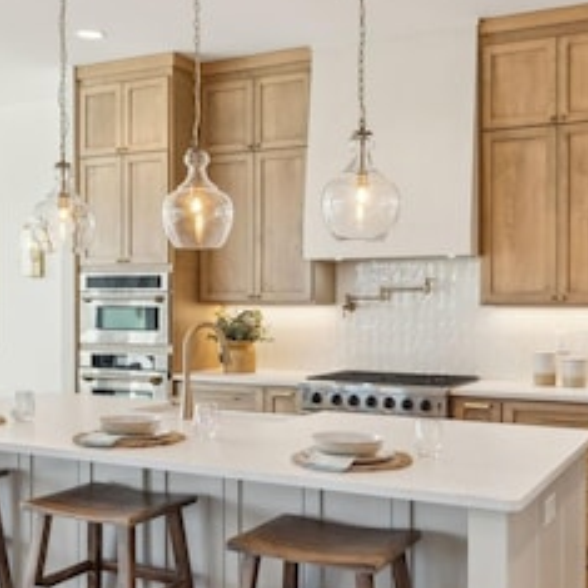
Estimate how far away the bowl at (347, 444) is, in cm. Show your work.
Opposite edges: (312, 440), (383, 447)
Actual size: about 19.9 cm
Size in pixels = sqrt((383 - 312)^2 + (447 - 440)^2) = 71 px
Focal length: about 880 px
Depth = focal length * actual size / size in pixels = 880 * 19.9 / 71 = 246.6 cm
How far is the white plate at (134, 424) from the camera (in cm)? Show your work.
Opposite edges: (99, 424), (161, 424)
Actual size: about 20.4 cm
Size in pixels = 161 - 99 = 62 px
Depth = focal length * actual size / size in pixels = 880 * 20.4 / 62 = 289.5 cm
